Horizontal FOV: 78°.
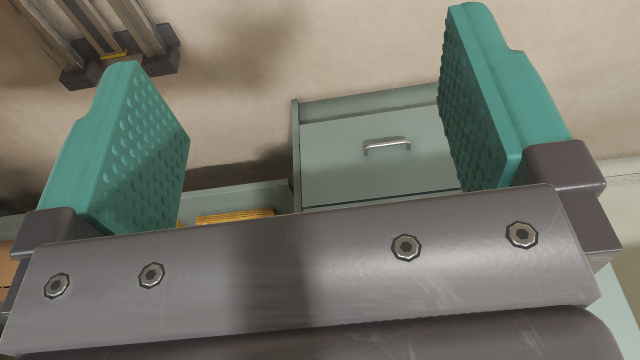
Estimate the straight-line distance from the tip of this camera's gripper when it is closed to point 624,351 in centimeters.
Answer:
48.0

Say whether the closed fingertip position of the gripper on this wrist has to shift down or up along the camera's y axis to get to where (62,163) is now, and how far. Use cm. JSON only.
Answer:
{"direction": "down", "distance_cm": 2.7}

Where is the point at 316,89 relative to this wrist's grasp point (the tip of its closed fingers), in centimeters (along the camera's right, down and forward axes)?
(-0.3, -21.0, 93.2)

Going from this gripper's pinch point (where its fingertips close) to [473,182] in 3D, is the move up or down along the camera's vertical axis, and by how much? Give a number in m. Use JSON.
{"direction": "down", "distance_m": 0.032}

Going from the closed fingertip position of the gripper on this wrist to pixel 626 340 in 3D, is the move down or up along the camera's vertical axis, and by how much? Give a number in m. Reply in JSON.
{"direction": "down", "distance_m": 0.200}

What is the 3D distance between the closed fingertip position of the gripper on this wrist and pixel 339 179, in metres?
0.792

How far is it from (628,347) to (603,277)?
0.242ft

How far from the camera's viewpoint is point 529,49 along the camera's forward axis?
3.218 ft

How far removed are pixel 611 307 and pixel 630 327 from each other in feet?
0.079

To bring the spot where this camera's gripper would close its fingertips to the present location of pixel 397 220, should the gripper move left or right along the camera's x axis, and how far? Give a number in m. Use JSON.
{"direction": "right", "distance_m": 0.020}

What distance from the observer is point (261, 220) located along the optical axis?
71 mm

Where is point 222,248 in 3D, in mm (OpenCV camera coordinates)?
(-17, 12, 69)

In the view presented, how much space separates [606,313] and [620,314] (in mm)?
14

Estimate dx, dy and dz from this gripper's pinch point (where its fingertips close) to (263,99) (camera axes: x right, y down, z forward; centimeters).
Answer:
(-14.7, -18.8, 95.4)

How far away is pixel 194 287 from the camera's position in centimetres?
6.6

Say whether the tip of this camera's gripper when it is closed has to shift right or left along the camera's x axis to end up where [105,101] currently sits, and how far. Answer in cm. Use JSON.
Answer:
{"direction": "left", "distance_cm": 5.1}

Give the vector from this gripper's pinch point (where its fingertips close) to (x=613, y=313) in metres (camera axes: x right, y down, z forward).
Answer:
(0.326, 0.176, 0.305)

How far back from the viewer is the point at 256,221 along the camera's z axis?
0.071 m

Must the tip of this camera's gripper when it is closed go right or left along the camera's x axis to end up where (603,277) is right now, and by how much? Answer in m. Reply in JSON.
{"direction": "right", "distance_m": 0.329}

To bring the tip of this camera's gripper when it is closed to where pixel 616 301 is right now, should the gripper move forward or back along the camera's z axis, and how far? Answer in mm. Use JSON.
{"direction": "forward", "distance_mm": 310}
